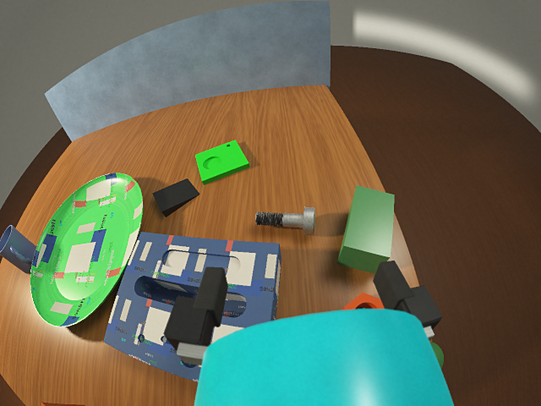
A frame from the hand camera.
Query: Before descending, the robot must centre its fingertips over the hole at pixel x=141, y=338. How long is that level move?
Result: 15 centimeters
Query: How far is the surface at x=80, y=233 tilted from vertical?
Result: 90°
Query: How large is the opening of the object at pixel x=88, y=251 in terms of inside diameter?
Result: 27 centimeters
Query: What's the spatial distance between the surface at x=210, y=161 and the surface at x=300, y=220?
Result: 19 centimeters
